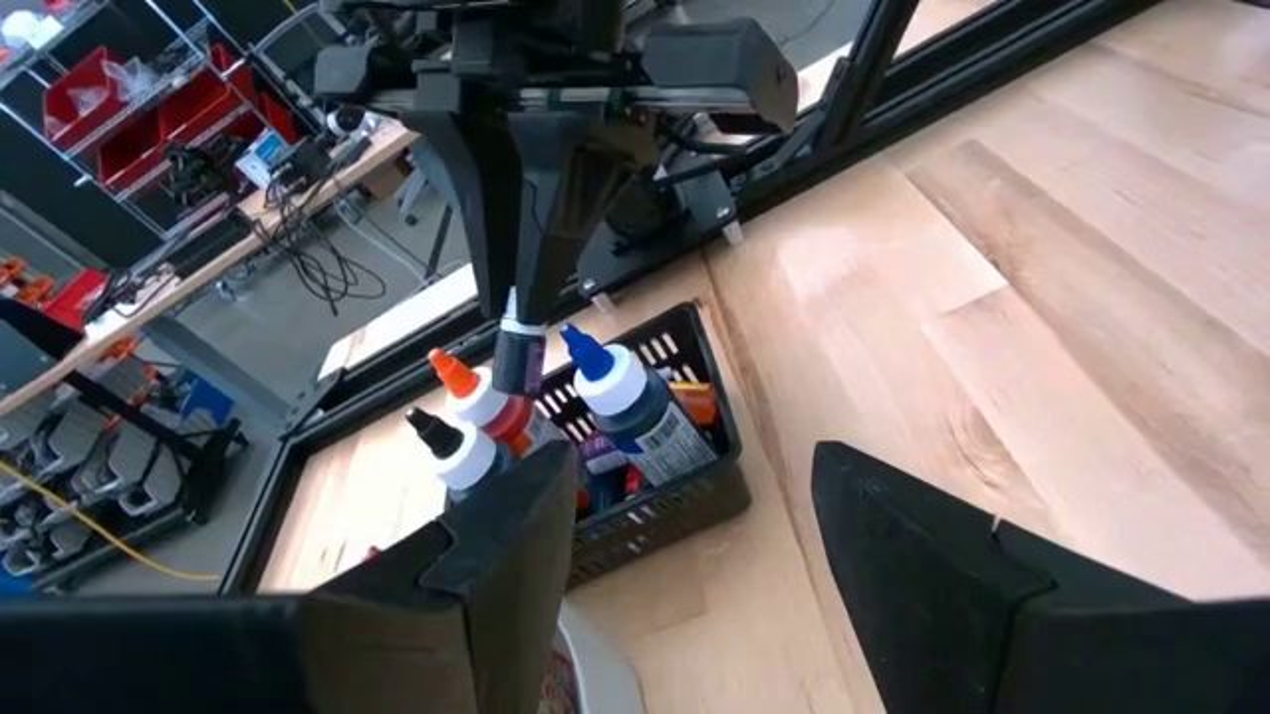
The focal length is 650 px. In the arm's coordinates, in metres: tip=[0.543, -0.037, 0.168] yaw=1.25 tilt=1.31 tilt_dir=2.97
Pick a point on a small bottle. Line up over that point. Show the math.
Small bottle: at (520, 373)
Going straight down, the gripper lands: below the picture
Offset right in the picture ~ -0.082 m
Offset up in the picture ~ 0.118 m
Picture right, in the arm's axes = (cos(yaw), sin(yaw)) = (cos(1.25), sin(1.25)) = (0.315, 0.949)
Picture up, in the arm's axes = (-sin(yaw), cos(yaw)) = (-0.949, 0.315)
Move = offset right * picture right + offset up * picture up = -0.082 * (0.315, 0.949) + 0.118 * (-0.949, 0.315) = (-0.138, -0.041) m
New position = tip + move = (0.543, -0.037) + (-0.138, -0.041) = (0.405, -0.078) m
Length of the move = sqrt((-0.138)**2 + (-0.041)**2) = 0.144 m
Lined up before moving (within 0.02 m)? 0.144 >= 0.02, so no
